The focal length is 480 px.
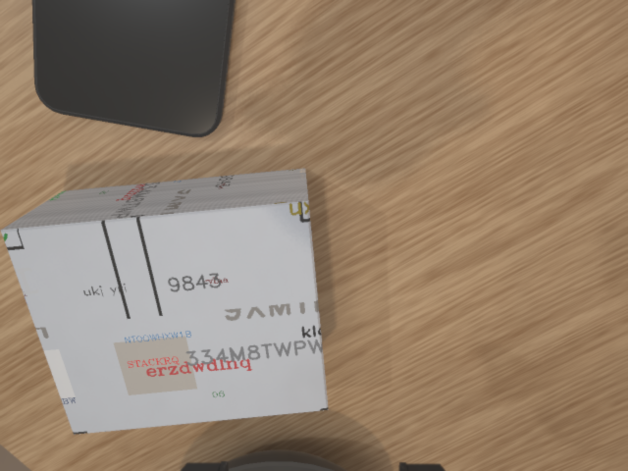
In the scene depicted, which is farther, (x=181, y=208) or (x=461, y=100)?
(x=461, y=100)

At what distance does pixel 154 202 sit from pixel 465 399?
0.674ft

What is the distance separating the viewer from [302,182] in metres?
0.199

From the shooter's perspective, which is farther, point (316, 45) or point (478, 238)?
point (478, 238)

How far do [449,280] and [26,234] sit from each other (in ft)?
0.627

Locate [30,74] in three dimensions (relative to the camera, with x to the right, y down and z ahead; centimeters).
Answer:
(-12.0, -6.8, 20.2)

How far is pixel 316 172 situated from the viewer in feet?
0.729

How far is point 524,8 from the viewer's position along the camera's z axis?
20.0cm

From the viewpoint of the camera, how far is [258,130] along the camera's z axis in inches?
8.43

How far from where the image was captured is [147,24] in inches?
7.44

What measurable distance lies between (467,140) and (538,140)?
0.109ft

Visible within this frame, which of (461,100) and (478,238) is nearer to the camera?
(461,100)

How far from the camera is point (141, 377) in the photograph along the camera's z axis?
0.653 ft

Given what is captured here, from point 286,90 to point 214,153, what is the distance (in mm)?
43

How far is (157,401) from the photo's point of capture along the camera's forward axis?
0.670 feet

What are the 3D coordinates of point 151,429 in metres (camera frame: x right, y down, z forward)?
(-0.094, 0.112, 0.275)

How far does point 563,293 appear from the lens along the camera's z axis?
0.252 m
